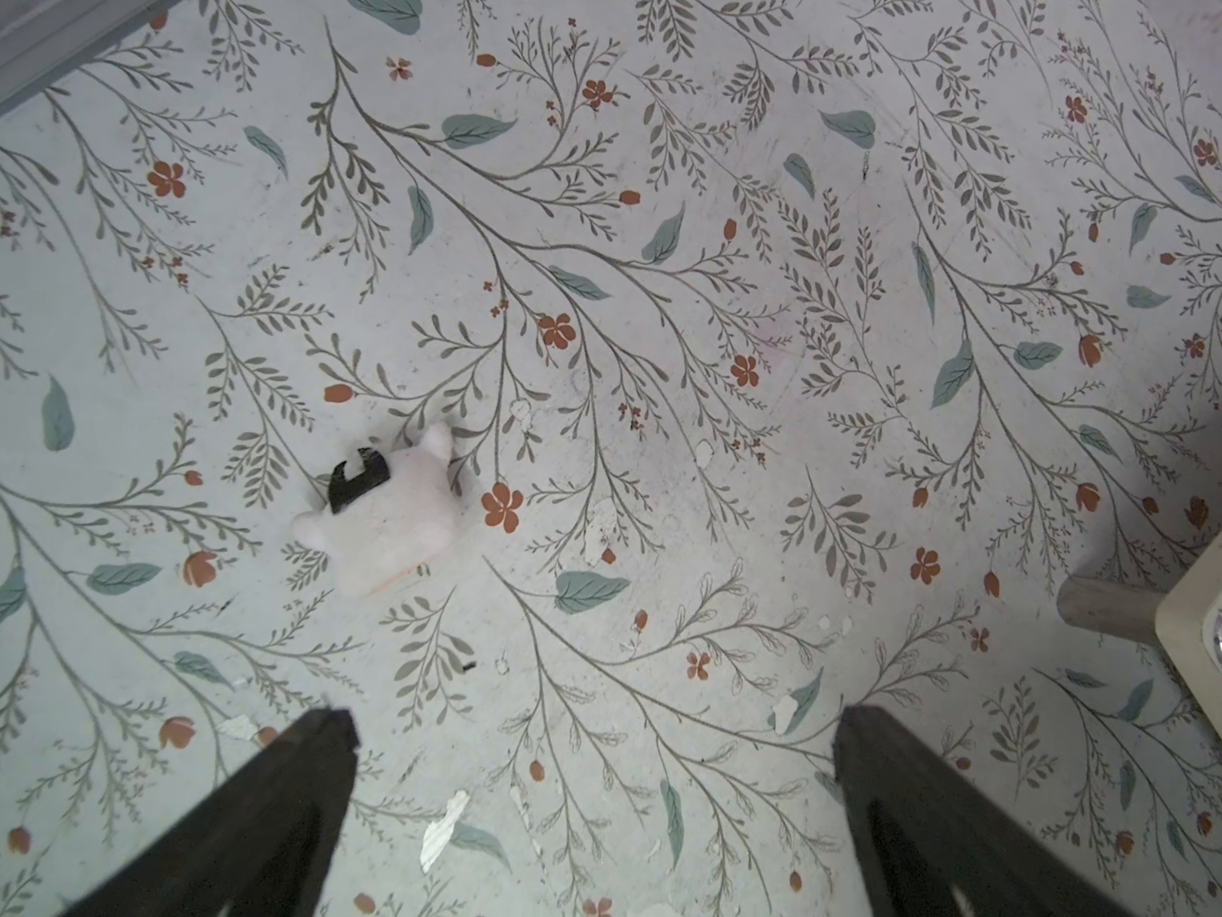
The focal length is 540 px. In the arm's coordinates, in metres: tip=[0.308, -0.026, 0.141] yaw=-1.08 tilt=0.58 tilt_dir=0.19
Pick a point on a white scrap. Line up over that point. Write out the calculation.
White scrap: at (441, 831)
Spot straight below the gripper: (549, 590)
Gap right in the image ~ -0.042 m
Gap up in the image ~ -0.087 m
Image right, in the arm's axes = (cos(yaw), sin(yaw)) = (cos(-1.08), sin(-1.08)) = (0.471, -0.882)
Image up, in the arm's axes = (-sin(yaw), cos(yaw)) = (0.882, 0.471)
Move = gap right * image right + gap up * image up = -0.042 * (0.471, -0.882) + (-0.087) * (0.882, 0.471) = (-0.097, -0.004) m
Goal = tip + move = (0.308, -0.026) + (-0.097, -0.004) = (0.211, -0.030) m
Length of the move = sqrt((-0.097)**2 + (-0.004)**2) = 0.097 m
Already lined up (within 0.02 m)? 0.097 >= 0.02, so no
